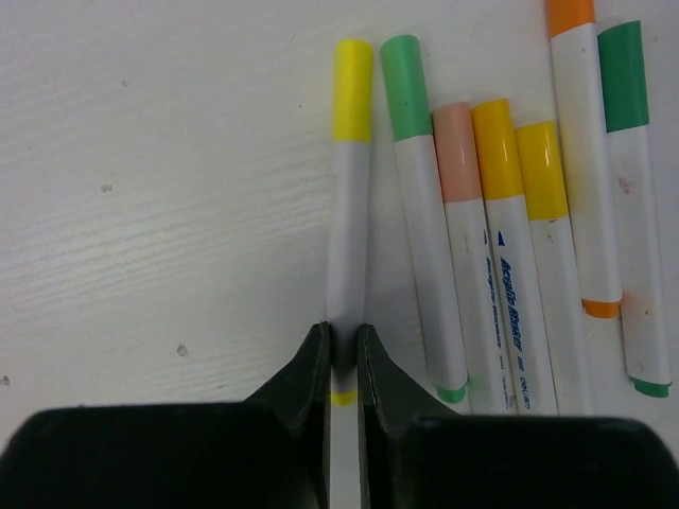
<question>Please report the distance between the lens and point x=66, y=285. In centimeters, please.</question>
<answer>15.8 centimeters</answer>
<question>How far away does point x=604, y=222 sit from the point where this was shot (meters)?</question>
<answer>0.137 meters</answer>
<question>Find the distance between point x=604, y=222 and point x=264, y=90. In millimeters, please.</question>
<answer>122 millimeters</answer>
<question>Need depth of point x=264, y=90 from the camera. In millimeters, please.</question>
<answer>141 millimeters</answer>
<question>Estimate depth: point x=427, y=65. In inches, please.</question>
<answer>5.3 inches</answer>
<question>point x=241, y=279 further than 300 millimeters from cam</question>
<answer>No</answer>
